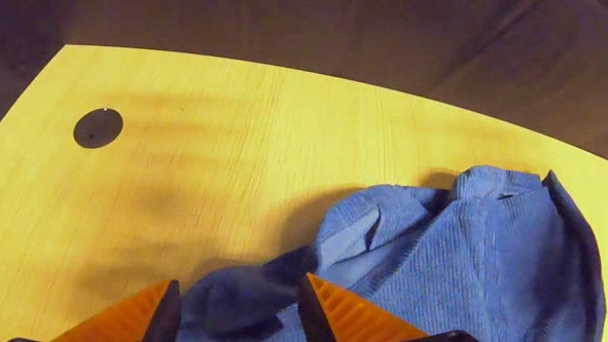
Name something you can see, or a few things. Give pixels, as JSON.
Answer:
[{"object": "wooden table", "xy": [216, 138]}]

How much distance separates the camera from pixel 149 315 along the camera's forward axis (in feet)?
0.333

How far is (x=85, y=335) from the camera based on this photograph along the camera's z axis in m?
0.079

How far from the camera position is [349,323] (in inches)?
4.15

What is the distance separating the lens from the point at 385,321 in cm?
10.5

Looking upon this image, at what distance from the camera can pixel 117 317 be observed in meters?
0.095
